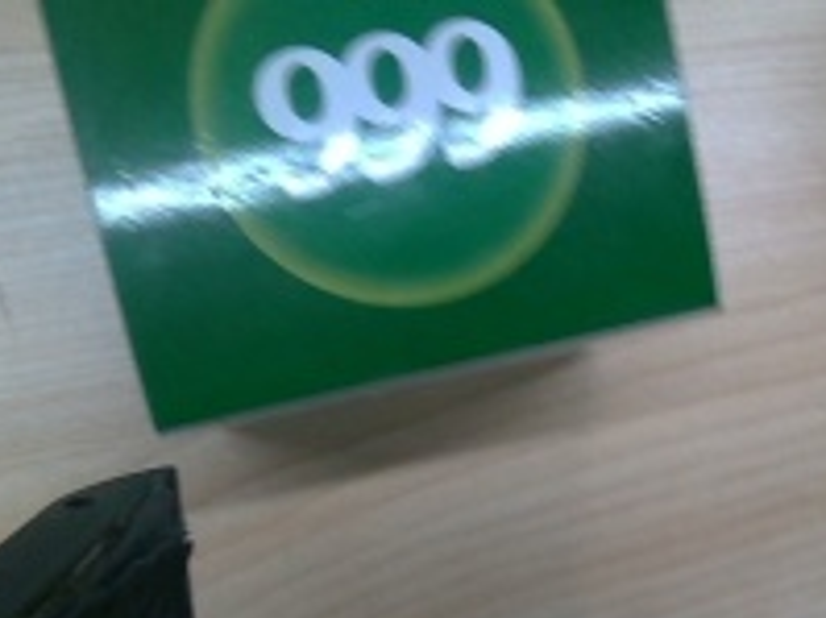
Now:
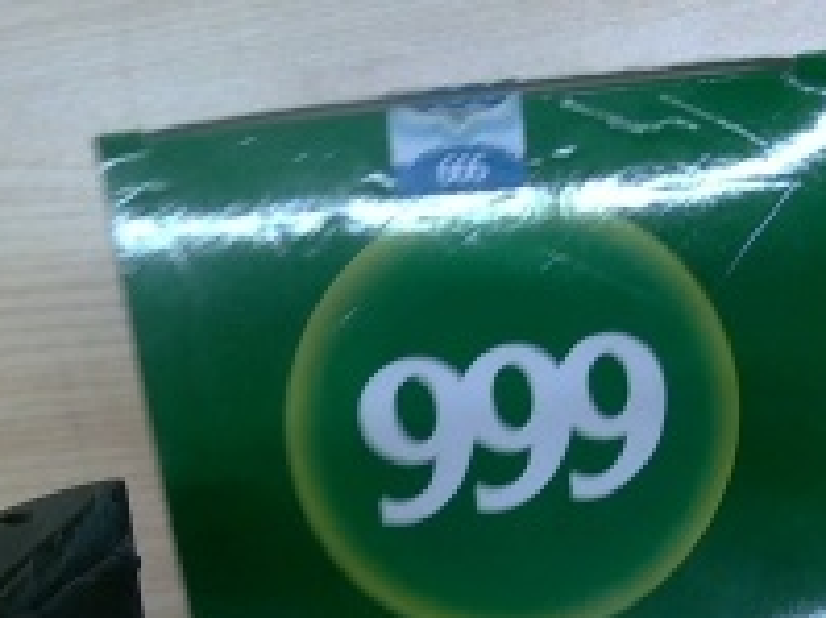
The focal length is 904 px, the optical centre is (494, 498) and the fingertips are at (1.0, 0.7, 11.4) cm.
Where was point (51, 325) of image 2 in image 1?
out of view
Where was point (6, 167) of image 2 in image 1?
out of view
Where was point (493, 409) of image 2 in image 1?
[371, 91]
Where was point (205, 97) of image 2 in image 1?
out of view
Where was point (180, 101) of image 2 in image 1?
out of view
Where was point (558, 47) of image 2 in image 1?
out of view
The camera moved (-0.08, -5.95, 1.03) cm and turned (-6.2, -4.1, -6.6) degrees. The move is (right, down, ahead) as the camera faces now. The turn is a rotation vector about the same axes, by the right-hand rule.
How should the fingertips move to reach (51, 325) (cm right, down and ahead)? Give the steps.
Match in image 1: out of view, so can't triangulate
Estimated depth ≈ 17.5 cm
Right of the camera = (x - centre x) × depth / focal length = (51 - 494) × 17.5 / 904 = -8.6 cm
Down from the camera = (y - centre y) × depth / focal length = (325 - 498) × 17.5 / 904 = -3.3 cm
From the fingertips = (right, down, depth) - fingertips = (-8.6, -3.3, 17.5) - (1.0, 0.7, 11.4) = (-9.6, -4.0, 6.1) cm
Between the fingers? no
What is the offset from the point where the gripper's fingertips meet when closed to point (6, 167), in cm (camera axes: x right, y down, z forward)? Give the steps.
Match in image 1: out of view, so can't triangulate
Estimated depth ≈ 16.8 cm
Right of the camera = (x - centre x) × depth / focal length = (6 - 494) × 16.8 / 904 = -9.1 cm
Down from the camera = (y - centre y) × depth / focal length = (167 - 498) × 16.8 / 904 = -6.2 cm
From the fingertips = (right, down, depth) - fingertips = (-9.1, -6.2, 16.8) - (1.0, 0.7, 11.4) = (-10.1, -6.9, 5.4) cm
Between the fingers? no
